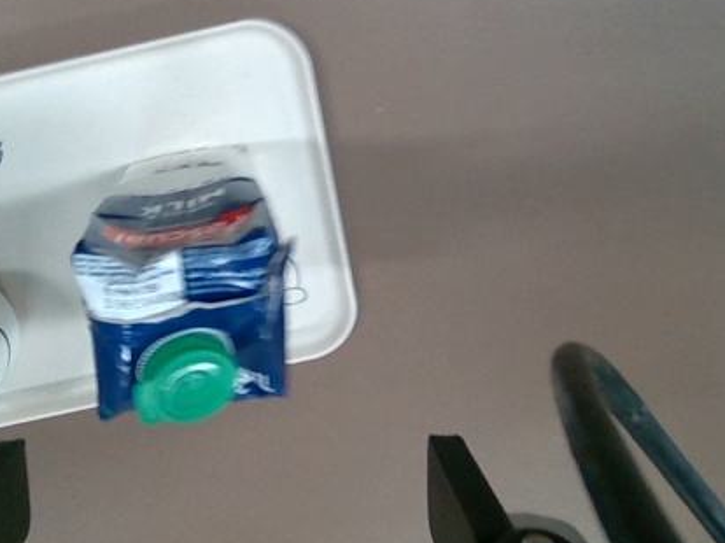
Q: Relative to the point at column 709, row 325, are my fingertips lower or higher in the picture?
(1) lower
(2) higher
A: (1)
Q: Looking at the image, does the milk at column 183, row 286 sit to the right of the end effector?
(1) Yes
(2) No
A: (2)
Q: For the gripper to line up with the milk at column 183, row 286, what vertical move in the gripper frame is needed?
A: Up by 1.0 cm.
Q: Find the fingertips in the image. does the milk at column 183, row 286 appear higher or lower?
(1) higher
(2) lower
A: (1)
